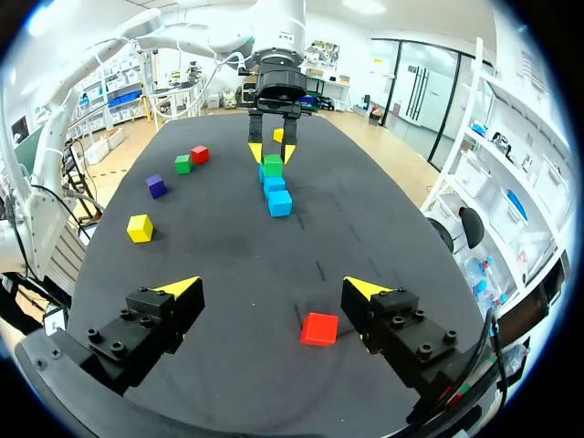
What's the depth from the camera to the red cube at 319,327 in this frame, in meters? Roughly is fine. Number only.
0.16
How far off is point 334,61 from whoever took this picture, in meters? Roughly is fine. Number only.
3.35
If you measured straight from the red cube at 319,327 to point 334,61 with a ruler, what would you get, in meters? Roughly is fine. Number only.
5.02
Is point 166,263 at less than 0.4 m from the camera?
yes
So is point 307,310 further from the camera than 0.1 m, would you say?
yes
